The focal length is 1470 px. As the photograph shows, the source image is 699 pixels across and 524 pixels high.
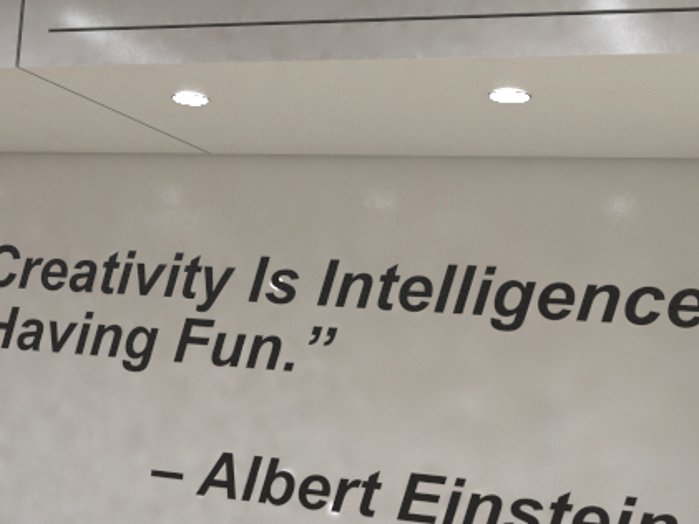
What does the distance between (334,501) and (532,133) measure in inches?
99.9

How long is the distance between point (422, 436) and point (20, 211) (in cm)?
323

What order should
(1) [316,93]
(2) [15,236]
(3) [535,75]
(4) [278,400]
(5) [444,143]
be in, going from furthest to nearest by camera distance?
(2) [15,236] → (4) [278,400] → (5) [444,143] → (1) [316,93] → (3) [535,75]

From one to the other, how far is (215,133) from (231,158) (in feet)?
2.43

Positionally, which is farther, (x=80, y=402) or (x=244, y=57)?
(x=80, y=402)

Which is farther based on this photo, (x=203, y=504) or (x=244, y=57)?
(x=203, y=504)

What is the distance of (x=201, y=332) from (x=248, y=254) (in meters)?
0.58

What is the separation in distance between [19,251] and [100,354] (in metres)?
0.97

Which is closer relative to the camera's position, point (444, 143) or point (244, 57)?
point (244, 57)

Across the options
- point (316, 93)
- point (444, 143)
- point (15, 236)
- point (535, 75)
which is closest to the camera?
point (535, 75)

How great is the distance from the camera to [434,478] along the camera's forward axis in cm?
883

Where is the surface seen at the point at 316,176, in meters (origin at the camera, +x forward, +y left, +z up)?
(9.32, 0.21, 0.53)

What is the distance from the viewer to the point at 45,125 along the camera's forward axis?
29.2ft

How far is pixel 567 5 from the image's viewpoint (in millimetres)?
6459

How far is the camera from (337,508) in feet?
29.5

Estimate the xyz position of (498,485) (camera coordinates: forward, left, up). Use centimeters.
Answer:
(870, -87, -131)

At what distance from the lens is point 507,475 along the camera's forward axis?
8692mm

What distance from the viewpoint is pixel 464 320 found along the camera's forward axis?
29.2 feet

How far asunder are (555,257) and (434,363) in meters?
0.93

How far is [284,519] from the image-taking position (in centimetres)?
911

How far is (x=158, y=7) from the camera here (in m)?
7.11

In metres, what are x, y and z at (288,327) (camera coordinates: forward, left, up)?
(9.26, 0.38, -0.41)

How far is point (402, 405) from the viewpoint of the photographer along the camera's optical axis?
352 inches
